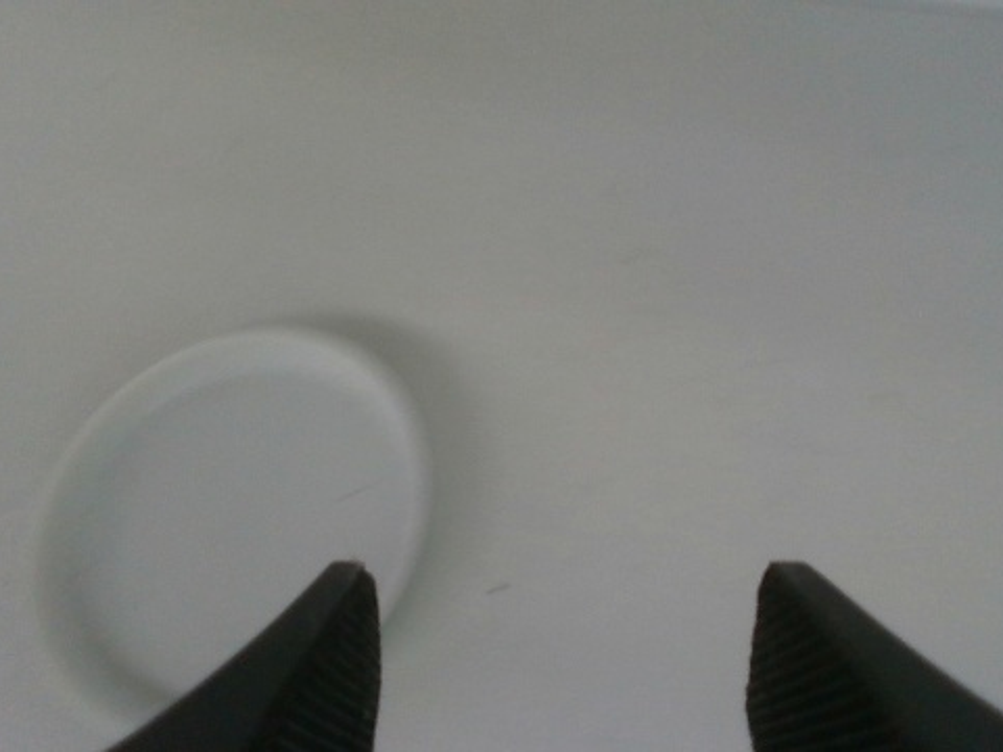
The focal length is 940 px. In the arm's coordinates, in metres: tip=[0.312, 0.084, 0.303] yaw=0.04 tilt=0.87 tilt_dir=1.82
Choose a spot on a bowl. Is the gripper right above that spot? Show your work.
Bowl: at (235, 512)
Going straight down, the gripper lands: below the picture
Gap right in the picture ≈ -0.217 m
Gap up in the picture ≈ 0.127 m
Picture right, in the arm's axes = (cos(yaw), sin(yaw)) = (cos(0.04), sin(0.04)) = (0.999, 0.040)
Picture up, in the arm's axes = (-sin(yaw), cos(yaw)) = (-0.040, 0.999)
Move = gap right * picture right + gap up * picture up = -0.217 * (0.999, 0.040) + 0.127 * (-0.040, 0.999) = (-0.222, 0.118) m
New position = tip + move = (0.312, 0.084) + (-0.222, 0.118) = (0.090, 0.202) m
Length of the move = sqrt((-0.222)^2 + 0.118^2) = 0.251 m
Lined up (within 0.02 m)? 0.251 >= 0.02, so no
